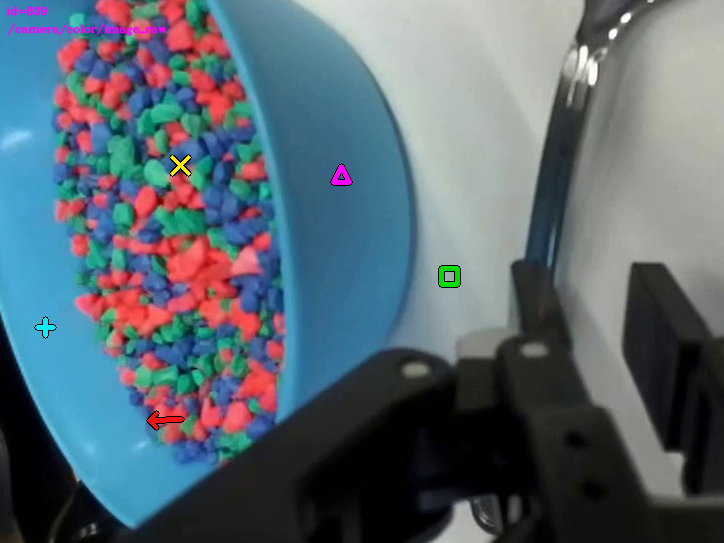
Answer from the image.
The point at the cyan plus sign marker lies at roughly 29.2 cm from the camera.
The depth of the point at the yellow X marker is 23.7 cm.
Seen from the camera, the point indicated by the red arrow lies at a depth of 27.3 cm.
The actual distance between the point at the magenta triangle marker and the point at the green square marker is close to 5.2 cm.
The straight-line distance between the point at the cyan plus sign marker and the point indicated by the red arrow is 5.3 cm.
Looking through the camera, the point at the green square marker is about 22.3 cm away.
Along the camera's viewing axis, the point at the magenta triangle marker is 18.6 cm out.
